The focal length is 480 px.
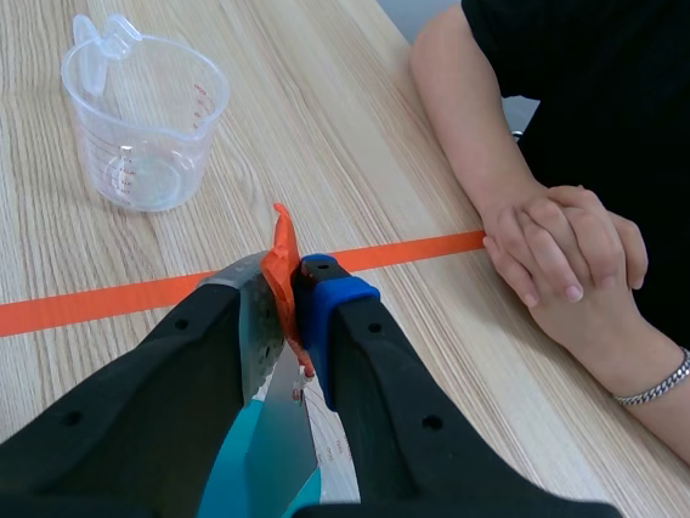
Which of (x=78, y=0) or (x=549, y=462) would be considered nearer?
(x=549, y=462)

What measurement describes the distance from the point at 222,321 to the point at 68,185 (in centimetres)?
28.4

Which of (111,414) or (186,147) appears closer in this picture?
(111,414)

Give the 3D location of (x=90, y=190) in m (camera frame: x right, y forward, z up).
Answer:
(-0.175, 0.323, 0.047)

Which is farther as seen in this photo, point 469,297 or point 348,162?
point 348,162

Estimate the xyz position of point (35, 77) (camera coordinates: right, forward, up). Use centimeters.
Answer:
(-24.1, 36.3, 14.2)

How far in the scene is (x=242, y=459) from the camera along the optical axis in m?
0.24

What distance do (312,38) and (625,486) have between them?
1.747ft

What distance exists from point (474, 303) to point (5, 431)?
32.8 cm

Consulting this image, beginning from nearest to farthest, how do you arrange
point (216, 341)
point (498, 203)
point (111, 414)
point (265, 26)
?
point (111, 414) → point (216, 341) → point (498, 203) → point (265, 26)

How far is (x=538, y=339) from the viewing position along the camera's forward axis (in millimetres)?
402

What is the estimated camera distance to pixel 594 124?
1.602 feet

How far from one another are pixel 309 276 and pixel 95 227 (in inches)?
9.75

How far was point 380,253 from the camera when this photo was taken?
393 mm

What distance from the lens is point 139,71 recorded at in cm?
31.5

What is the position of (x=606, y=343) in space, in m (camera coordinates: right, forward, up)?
(0.202, 0.367, -0.065)

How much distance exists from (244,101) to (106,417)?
0.42m

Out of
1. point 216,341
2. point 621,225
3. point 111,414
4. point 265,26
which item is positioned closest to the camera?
point 111,414

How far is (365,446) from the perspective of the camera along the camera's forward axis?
0.08 meters

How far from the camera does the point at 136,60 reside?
310 millimetres

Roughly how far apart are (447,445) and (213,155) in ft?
1.19

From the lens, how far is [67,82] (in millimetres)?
257

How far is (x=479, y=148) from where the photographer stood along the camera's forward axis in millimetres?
467
